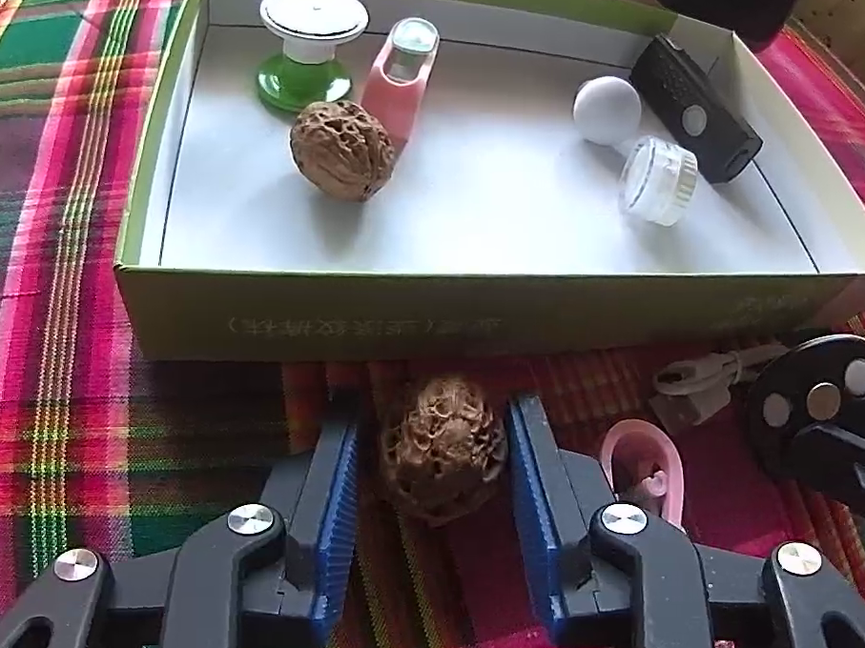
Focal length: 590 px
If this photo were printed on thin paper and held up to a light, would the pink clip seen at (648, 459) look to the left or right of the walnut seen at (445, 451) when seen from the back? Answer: left
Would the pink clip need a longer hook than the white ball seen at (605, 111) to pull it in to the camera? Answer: no
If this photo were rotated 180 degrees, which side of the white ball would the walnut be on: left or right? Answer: right
